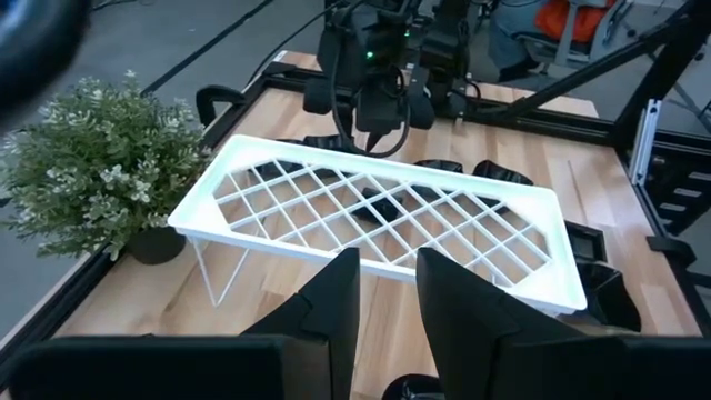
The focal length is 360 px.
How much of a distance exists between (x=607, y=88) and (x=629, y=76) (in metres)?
0.347

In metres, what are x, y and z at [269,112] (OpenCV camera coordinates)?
(-0.175, -0.180, 0.712)

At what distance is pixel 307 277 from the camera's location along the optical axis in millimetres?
456

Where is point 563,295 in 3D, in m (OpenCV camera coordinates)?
(0.167, 0.074, 0.290)

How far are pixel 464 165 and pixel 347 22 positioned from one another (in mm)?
343

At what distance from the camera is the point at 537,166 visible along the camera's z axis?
0.646 m

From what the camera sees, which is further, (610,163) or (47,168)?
(610,163)

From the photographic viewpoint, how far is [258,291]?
43.7 cm

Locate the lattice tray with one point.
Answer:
[378,206]

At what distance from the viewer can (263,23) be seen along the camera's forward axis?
3250mm

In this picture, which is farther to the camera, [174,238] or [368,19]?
[174,238]

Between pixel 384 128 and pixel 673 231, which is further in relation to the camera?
pixel 673 231

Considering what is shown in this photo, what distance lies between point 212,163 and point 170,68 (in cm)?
267.9

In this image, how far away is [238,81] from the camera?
2.501 meters

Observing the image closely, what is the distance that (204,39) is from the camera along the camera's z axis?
2.946 m

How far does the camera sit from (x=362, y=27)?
0.383 metres

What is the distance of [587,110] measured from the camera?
0.788 meters

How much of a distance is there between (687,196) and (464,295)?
90.7cm
